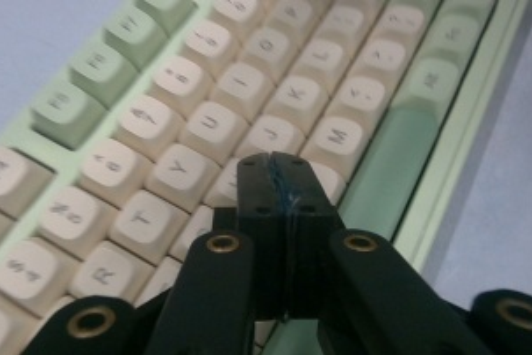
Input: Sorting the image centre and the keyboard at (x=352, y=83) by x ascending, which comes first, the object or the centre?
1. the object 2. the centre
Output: 2.
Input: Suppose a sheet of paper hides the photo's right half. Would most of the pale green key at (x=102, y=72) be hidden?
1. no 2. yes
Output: 1.
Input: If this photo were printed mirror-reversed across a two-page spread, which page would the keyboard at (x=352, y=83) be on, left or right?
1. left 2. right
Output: 1.
